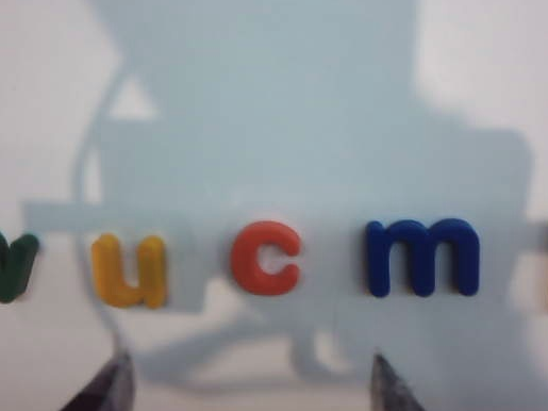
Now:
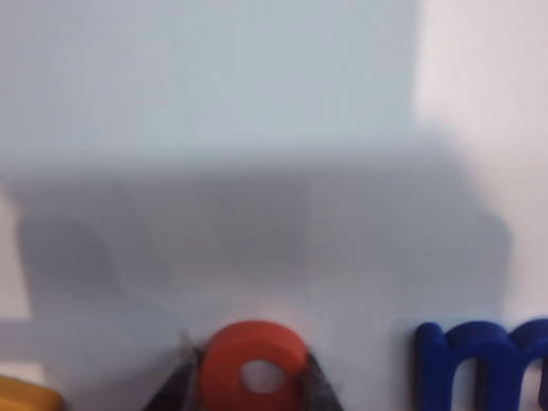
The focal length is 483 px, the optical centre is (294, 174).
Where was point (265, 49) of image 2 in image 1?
[266, 44]
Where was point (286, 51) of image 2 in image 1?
[279, 45]
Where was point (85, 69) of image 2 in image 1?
[162, 58]
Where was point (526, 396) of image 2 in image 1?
[442, 275]
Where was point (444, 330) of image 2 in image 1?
[384, 227]
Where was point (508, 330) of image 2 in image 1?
[426, 226]
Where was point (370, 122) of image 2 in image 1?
[330, 88]
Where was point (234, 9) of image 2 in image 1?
[248, 21]
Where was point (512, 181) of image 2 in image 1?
[420, 124]
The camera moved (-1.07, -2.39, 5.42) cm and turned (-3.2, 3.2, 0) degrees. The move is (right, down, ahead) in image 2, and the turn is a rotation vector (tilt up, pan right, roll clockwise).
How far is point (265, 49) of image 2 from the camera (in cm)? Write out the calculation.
Same point in image 1: (266, 44)
Lens distortion: small
Corrected for the turn = (266, 44) rotated by (3.2, -3.2, 0) degrees = (238, 14)
Shift in y = 14 − 49 = -35 px
Pixels from centre = 14 − 174 = -160 px
Depth = (focal length × move down − pixels from centre × move ahead) ÷ shift = (483 × (-2.39) − (-160) × 5.42) ÷ (-35) = (-1154.37 − (-867.2)) ÷ (-35) = -287.17 ÷ (-35) = 8.2 cm
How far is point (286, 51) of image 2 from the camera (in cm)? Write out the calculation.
Same point in image 1: (279, 45)
Lens distortion: small
Corrected for the turn = (279, 45) rotated by (3.2, -3.2, 0) degrees = (251, 15)
Shift in y = 15 − 51 = -36 px
Pixels from centre = 15 − 174 = -159 px
Depth = (focal length × move down − pixels from centre × move ahead) ÷ shift = (483 × (-2.39) − (-159) × 5.42) ÷ (-36) = (-1154.37 − (-861.78)) ÷ (-36) = -292.59 ÷ (-36) = 8.1 cm
